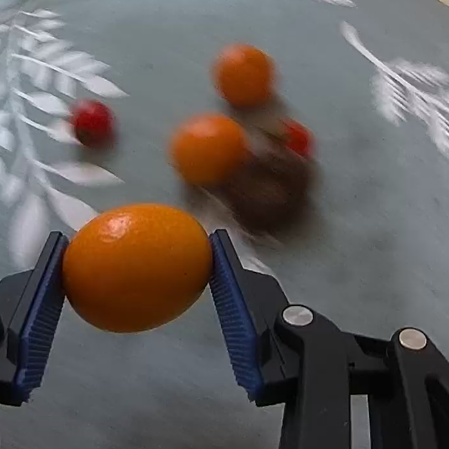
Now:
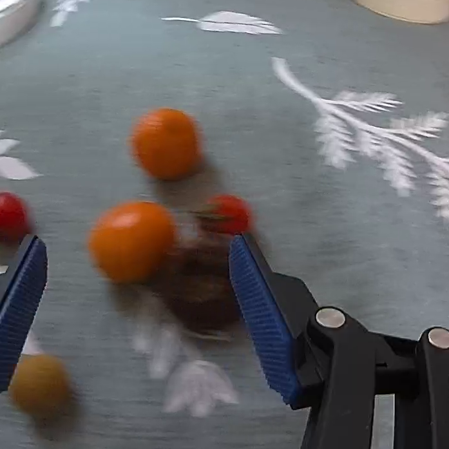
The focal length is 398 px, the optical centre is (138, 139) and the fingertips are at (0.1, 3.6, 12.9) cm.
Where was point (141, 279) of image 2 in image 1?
[212, 179]
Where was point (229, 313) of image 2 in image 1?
[284, 218]
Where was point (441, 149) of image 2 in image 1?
out of view
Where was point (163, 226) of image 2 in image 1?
[236, 138]
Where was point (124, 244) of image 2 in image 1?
[200, 149]
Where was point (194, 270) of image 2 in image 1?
[263, 175]
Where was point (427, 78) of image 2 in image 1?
out of view
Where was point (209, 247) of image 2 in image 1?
[277, 158]
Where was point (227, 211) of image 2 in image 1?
[293, 134]
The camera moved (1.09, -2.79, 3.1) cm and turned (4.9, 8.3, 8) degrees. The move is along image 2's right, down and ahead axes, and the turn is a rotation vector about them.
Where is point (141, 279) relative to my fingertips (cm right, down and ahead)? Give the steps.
Same point in image 1: (212, 179)
Lens distortion: too large to triangulate
Estimated depth ~ 17.6 cm
Right of the camera ~ 0.2 cm
Down from the camera ~ 6.5 cm
Offset = (right, down, depth) - fingertips = (0.2, 6.5, 17.6) - (0.1, 3.6, 12.9) = (0.1, 2.9, 4.7) cm
Is that point where the fingertips would close? no
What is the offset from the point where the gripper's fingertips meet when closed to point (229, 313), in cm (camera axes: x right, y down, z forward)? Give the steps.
Same point in image 1: (284, 218)
Lens distortion: too large to triangulate
Estimated depth ~ 15.0 cm
Right of the camera ~ 3.8 cm
Down from the camera ~ 7.2 cm
Offset = (right, down, depth) - fingertips = (3.8, 7.2, 15.0) - (0.1, 3.6, 12.9) = (3.7, 3.6, 2.1) cm
Is that point where the fingertips would close? no
